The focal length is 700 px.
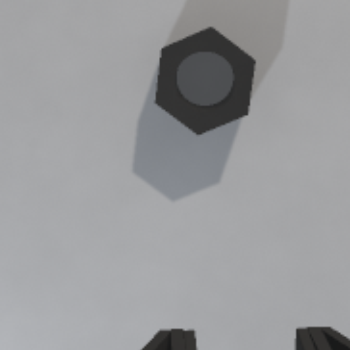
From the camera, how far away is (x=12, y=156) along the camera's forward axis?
315 millimetres

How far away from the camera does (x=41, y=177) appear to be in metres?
0.32

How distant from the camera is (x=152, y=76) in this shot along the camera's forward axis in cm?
30.4

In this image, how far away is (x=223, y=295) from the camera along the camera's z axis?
325 millimetres

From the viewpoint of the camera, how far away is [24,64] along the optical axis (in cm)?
30.5

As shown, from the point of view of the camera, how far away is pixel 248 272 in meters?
0.32

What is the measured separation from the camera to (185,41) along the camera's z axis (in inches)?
11.02

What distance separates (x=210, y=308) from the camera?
12.87 inches
